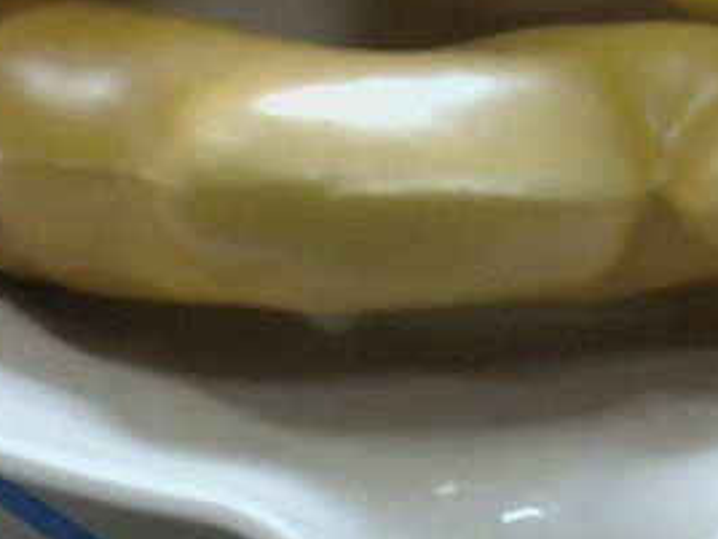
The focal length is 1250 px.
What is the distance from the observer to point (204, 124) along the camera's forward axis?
0.120 meters

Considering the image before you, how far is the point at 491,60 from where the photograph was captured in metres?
0.126

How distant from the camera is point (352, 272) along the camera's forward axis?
0.399ft

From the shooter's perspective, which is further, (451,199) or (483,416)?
(483,416)

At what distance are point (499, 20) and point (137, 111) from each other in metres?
0.062

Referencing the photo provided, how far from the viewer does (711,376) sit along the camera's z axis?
0.459 feet

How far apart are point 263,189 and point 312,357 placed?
3.5cm

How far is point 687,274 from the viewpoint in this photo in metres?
0.129

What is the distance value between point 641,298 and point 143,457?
0.066m

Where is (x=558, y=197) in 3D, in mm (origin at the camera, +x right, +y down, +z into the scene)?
(19, -7, 120)

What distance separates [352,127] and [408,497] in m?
0.038

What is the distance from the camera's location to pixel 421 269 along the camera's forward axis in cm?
12.2

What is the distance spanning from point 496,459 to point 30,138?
5.8 cm

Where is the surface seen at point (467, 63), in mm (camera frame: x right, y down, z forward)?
(11, -20, 126)

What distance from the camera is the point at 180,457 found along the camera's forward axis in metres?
0.126

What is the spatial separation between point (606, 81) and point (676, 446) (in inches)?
1.52

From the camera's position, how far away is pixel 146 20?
0.435 ft

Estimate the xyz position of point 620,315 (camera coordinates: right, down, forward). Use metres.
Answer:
(0.032, 0.006, 0.152)

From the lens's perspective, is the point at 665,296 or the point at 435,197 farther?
the point at 665,296

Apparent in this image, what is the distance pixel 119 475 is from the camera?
11.8 centimetres
